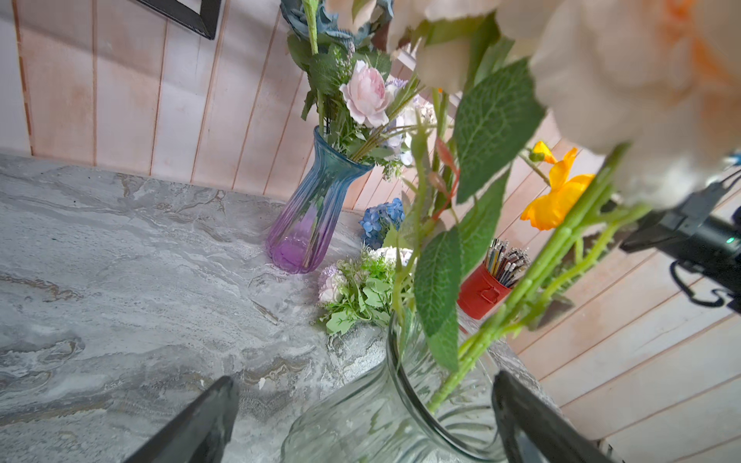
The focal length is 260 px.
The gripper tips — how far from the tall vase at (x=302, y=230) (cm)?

34.0 centimetres

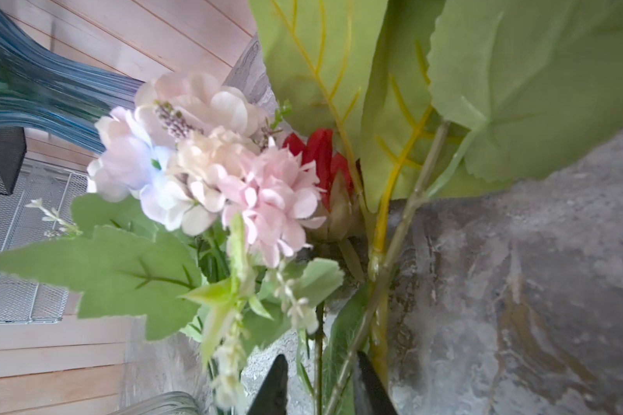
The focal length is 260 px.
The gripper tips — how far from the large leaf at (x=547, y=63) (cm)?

11.5 centimetres

